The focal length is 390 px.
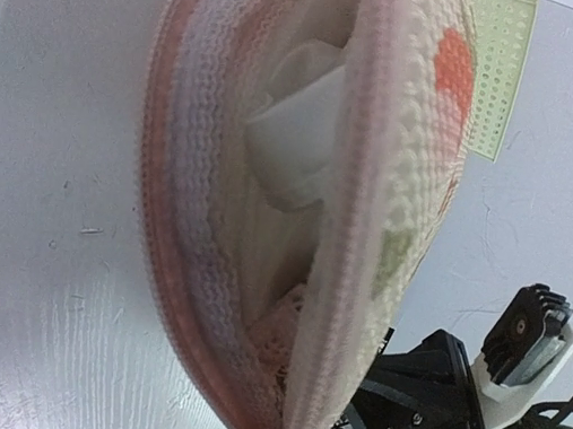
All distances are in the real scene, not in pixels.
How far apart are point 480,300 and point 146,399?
0.687 m

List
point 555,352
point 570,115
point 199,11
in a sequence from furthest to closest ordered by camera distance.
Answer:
point 570,115, point 555,352, point 199,11

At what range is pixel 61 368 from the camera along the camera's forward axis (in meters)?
0.090

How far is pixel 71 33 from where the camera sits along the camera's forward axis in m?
0.061

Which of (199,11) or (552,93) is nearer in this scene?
(199,11)

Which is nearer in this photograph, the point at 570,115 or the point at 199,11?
the point at 199,11

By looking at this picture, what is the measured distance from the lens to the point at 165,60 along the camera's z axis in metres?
0.072

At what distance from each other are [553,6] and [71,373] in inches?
34.06

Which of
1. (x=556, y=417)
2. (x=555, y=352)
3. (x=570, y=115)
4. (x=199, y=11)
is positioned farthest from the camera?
(x=570, y=115)

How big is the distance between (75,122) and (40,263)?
33 mm

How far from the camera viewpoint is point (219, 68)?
0.075 m

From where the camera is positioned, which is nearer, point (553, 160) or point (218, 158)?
point (218, 158)

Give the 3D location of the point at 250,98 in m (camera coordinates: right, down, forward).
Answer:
(-0.008, -0.025, 0.081)

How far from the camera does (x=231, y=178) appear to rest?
0.269 ft

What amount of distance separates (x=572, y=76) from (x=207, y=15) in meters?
0.763

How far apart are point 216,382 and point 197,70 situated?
2.53 inches

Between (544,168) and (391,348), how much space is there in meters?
0.467

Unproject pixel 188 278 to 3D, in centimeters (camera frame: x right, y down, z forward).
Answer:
(-2.1, 1.4, 7.9)

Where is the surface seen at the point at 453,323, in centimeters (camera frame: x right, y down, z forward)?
(32.9, 21.4, 69.1)

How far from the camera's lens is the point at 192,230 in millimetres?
79

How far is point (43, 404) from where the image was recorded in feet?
0.287

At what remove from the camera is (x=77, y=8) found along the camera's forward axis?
0.060 metres

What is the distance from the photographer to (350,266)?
6.1 centimetres
